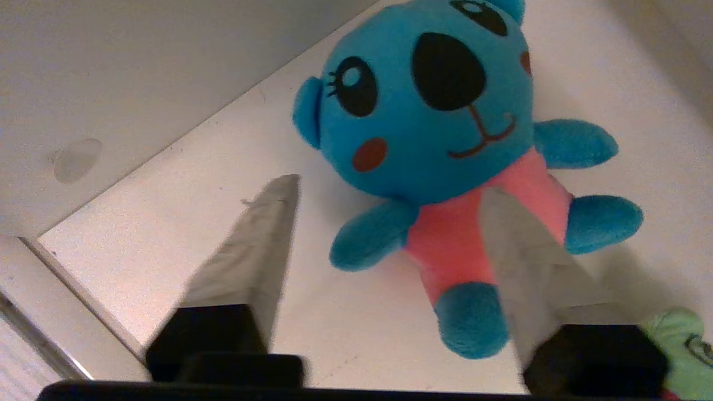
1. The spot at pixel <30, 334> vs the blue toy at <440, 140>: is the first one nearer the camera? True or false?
False
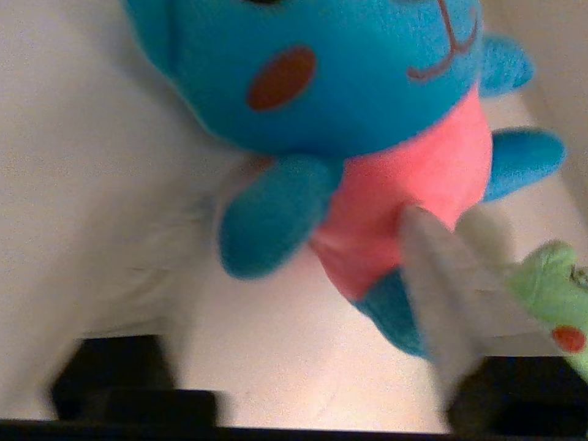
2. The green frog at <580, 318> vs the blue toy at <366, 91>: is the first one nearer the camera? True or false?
False
